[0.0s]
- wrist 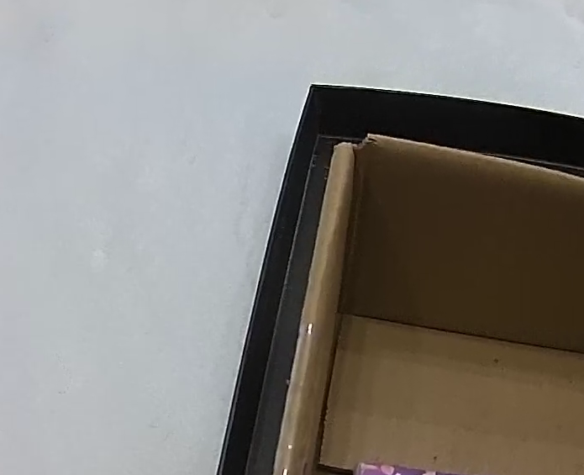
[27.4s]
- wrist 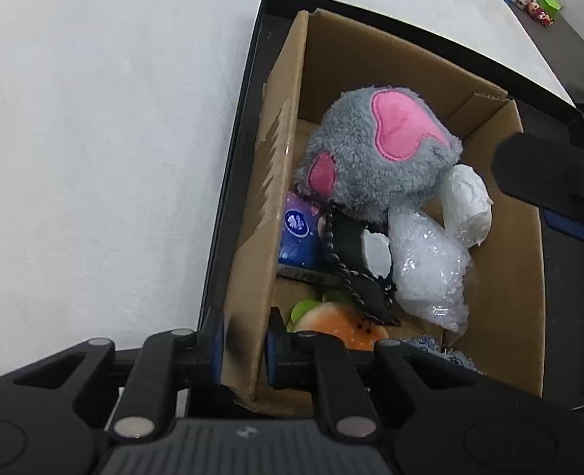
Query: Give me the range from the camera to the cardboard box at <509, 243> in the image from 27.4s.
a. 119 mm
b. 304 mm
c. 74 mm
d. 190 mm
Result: d
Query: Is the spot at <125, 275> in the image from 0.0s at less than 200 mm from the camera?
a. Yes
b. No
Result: b
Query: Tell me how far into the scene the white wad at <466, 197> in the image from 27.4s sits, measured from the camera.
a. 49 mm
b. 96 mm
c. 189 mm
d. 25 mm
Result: c
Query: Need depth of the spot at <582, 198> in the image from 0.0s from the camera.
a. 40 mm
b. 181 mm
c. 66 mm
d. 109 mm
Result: b
